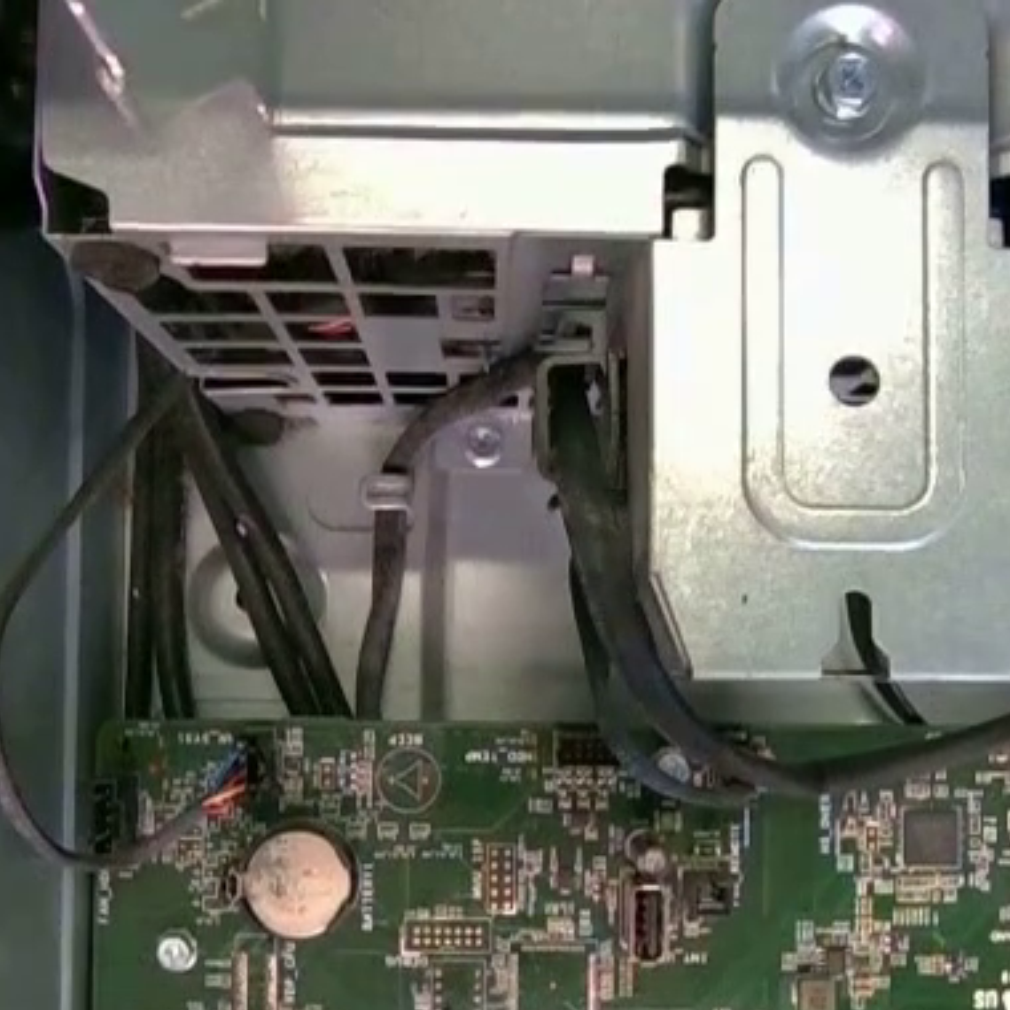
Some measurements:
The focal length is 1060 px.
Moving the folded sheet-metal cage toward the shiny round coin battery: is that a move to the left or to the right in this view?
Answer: left
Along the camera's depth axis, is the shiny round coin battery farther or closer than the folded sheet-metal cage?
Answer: farther
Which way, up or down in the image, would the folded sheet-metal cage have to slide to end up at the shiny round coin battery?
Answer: down
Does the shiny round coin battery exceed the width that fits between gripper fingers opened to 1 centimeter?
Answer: yes
